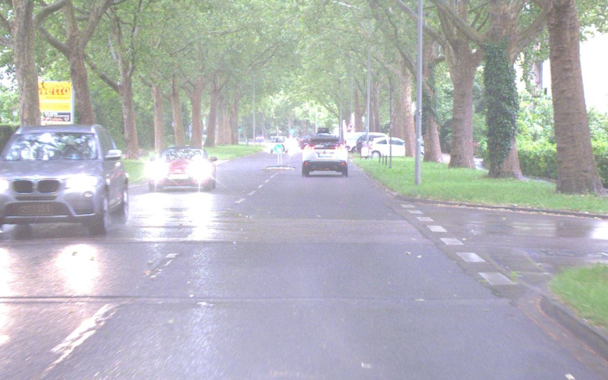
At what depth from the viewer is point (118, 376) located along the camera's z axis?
10.1 m

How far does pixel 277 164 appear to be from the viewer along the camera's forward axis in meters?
73.9

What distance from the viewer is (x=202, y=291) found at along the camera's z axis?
15.1 m

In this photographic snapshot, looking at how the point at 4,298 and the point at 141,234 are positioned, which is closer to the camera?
the point at 4,298

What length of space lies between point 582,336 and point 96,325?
3719 mm

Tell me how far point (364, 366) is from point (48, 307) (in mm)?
4201

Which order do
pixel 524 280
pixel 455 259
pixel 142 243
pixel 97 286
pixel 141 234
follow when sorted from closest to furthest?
pixel 97 286
pixel 524 280
pixel 455 259
pixel 142 243
pixel 141 234

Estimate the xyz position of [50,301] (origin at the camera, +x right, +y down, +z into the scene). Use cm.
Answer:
(-224, 98, 1431)

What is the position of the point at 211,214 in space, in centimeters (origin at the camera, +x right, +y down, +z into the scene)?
(-161, 43, 2824)

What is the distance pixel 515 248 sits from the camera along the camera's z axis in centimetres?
2134

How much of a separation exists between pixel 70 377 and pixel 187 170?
113ft

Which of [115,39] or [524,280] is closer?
[524,280]

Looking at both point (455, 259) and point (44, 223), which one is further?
point (44, 223)

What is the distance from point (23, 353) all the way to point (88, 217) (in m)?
13.3

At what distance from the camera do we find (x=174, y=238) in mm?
22176

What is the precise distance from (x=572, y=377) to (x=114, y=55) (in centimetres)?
6675

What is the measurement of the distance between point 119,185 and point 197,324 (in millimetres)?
11999

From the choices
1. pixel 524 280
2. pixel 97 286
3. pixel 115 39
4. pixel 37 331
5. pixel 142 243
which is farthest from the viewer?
pixel 115 39

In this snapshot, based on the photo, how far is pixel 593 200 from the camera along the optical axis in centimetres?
3458

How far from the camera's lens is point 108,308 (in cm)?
1362

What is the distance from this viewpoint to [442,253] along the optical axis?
20.3 metres

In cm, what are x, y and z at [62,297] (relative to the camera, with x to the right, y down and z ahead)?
(-216, 96, 1449)

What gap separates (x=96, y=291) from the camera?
15.1m
